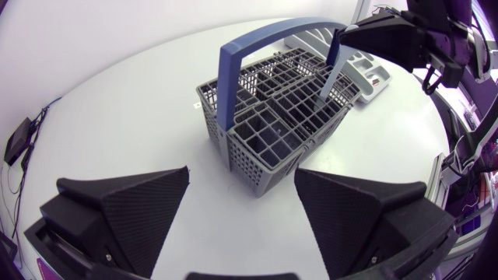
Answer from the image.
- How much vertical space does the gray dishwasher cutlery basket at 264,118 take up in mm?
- Approx. 217 mm.
